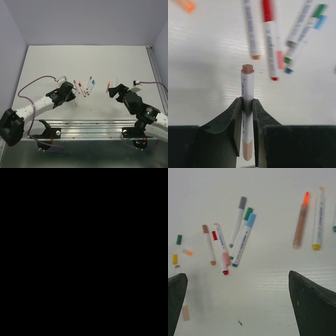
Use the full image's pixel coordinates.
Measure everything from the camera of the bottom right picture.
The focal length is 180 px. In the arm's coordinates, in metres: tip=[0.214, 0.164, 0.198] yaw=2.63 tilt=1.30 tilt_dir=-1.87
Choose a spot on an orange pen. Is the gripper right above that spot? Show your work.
Orange pen: at (301, 219)
Going straight down, the gripper lands at: (309, 294)
Gap right in the image ≈ 0.009 m, after correcting for the viewing angle (in raw pixels, the point is left of the landing spot)
Gap up in the image ≈ 0.129 m
Image right, in the arm's axes = (cos(yaw), sin(yaw)) = (cos(2.63), sin(2.63)) = (-0.872, 0.490)
Image up, in the arm's axes = (-sin(yaw), cos(yaw)) = (-0.490, -0.872)
Move = gap right · image right + gap up · image up = 0.009 · (-0.872, 0.490) + 0.129 · (-0.490, -0.872) = (-0.071, -0.108) m
Target = tip + move = (0.214, 0.164) + (-0.071, -0.108) = (0.143, 0.056) m
Distance to move = √((-0.071)² + (-0.108)²) = 0.129 m
Lined up (within 0.02 m)? 0.129 ≥ 0.02, so no
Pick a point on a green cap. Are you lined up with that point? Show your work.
Green cap: at (179, 239)
Going straight down, the gripper lands at: (309, 294)
Gap right in the image ≈ -0.367 m
Gap up in the image ≈ 0.198 m
Image right, in the arm's axes = (cos(yaw), sin(yaw)) = (cos(2.63), sin(2.63)) = (-0.872, 0.490)
Image up, in the arm's axes = (-sin(yaw), cos(yaw)) = (-0.490, -0.872)
Move = gap right · image right + gap up · image up = -0.367 · (-0.872, 0.490) + 0.198 · (-0.490, -0.872) = (0.223, -0.352) m
Target = tip + move = (0.214, 0.164) + (0.223, -0.352) = (0.437, -0.188) m
Distance to move = √(0.223² + (-0.352)²) = 0.417 m
Lined up (within 0.02 m)? 0.417 ≥ 0.02, so no
